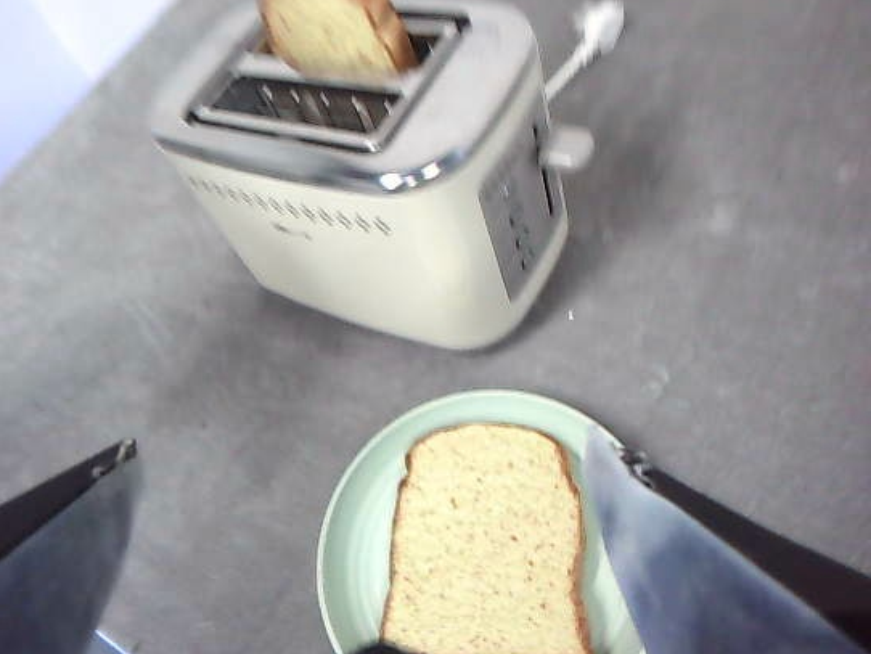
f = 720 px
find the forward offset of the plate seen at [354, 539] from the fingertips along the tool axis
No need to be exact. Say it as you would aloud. Twenty-six centimetres.
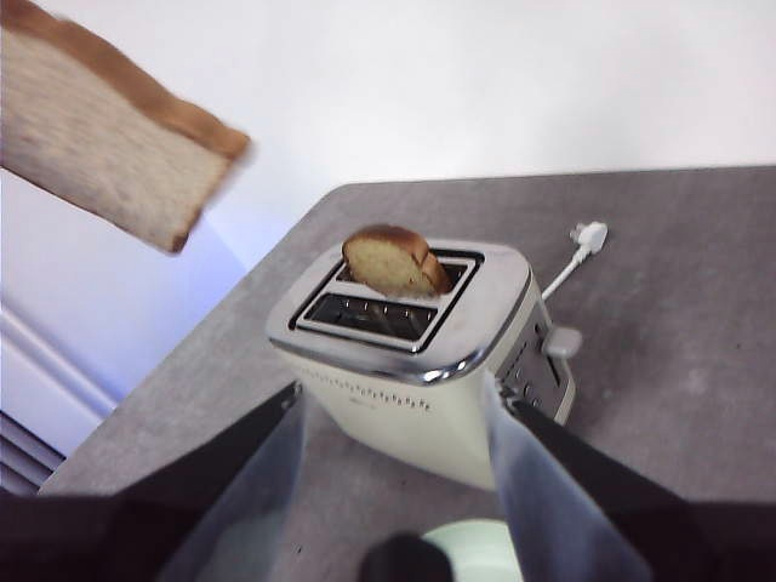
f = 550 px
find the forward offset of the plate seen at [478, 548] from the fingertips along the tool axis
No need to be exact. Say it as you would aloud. Twenty-three centimetres.
